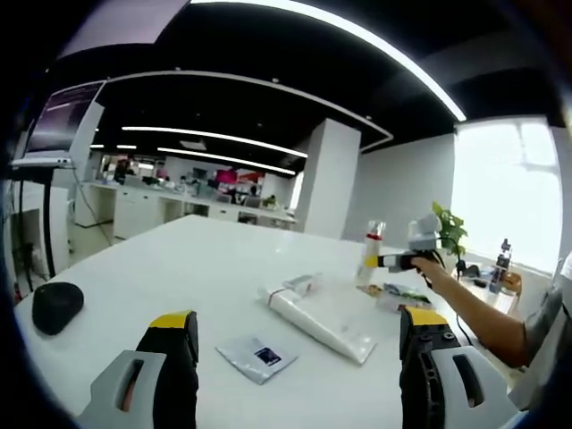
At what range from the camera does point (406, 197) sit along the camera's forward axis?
268.5 cm

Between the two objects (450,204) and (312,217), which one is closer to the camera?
(450,204)

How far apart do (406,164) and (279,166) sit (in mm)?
3514

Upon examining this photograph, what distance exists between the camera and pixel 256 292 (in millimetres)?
300

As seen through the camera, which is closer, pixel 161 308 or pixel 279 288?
pixel 161 308

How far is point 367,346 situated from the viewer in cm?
18.5

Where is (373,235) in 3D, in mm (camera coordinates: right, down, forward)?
(197, 25, 452)

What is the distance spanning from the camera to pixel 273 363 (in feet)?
0.480

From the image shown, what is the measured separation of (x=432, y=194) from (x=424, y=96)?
1.415m

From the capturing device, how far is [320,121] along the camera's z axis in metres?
3.159

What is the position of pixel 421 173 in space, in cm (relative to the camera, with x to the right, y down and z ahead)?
(197.6, -81.0, 241.8)

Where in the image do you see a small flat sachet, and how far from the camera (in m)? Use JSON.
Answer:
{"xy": [256, 357], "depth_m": 0.148}

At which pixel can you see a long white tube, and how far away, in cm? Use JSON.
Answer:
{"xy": [315, 319], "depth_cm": 22.1}

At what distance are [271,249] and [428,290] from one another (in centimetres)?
53.4

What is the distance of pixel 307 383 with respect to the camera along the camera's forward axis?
0.408 feet

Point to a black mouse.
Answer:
(54, 307)

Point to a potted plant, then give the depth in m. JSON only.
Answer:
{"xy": [448, 231], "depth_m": 0.800}

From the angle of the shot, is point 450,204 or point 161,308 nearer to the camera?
point 161,308

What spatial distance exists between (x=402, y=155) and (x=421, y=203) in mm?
1016

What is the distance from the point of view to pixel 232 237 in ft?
2.244

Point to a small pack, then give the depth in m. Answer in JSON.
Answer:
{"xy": [298, 285], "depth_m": 0.305}

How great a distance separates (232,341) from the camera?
16.0 centimetres
